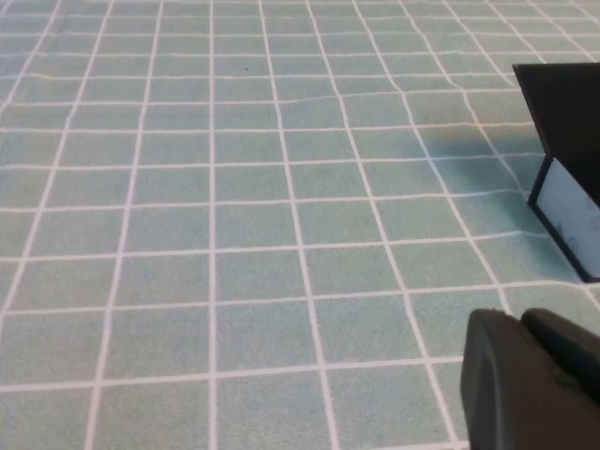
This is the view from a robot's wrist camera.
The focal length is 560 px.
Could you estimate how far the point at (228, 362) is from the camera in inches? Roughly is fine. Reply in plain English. Somewhere near 10in.
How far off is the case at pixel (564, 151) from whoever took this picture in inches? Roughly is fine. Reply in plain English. Around 12in.
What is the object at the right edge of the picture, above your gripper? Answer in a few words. A black box-like object with a pale grey panel
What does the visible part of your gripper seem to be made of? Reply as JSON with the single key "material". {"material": "plastic"}
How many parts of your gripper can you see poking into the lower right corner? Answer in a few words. Two
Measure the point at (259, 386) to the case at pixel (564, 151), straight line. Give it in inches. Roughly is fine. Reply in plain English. About 8in.
